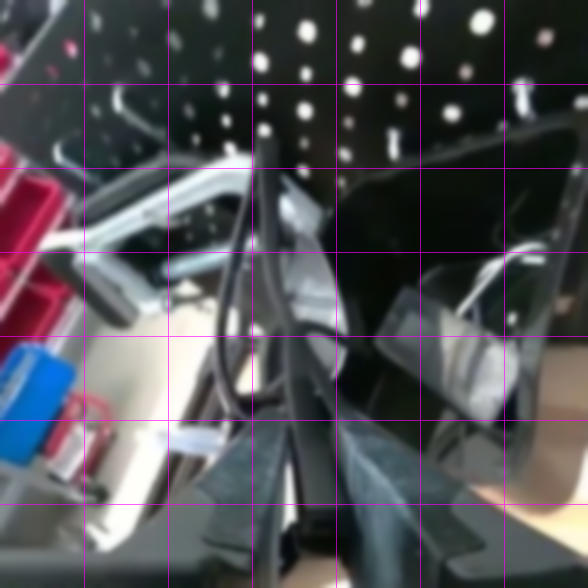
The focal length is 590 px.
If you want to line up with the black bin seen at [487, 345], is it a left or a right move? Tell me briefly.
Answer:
Right.
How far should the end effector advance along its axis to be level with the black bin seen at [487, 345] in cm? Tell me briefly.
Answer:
It's 7.9 centimetres.
